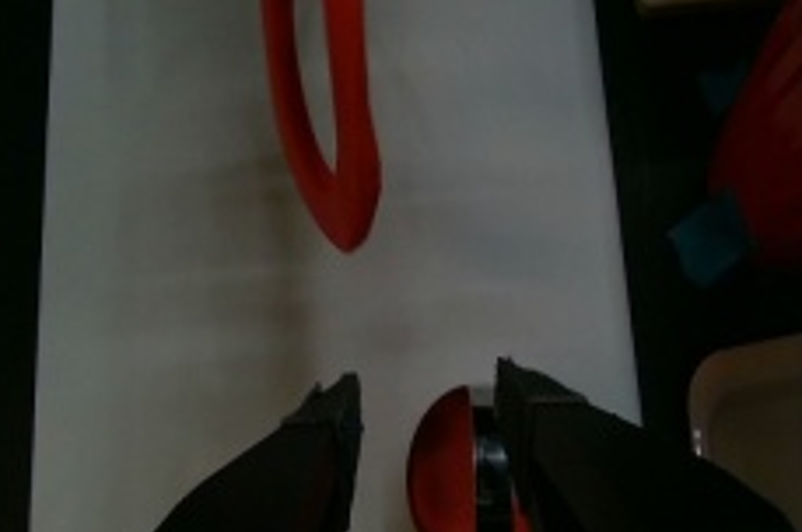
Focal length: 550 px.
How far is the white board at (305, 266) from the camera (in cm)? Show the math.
True size ≈ 25.2 cm
Opposite edges: (43, 266), (621, 266)
Apparent size = 621 − 43 = 578 px
Distance = focal length × true size ÷ apparent size = 550 × 25.2 ÷ 578 = 24.0 cm
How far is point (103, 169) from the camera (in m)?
0.248
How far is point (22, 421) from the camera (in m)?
0.238
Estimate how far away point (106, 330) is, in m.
0.238
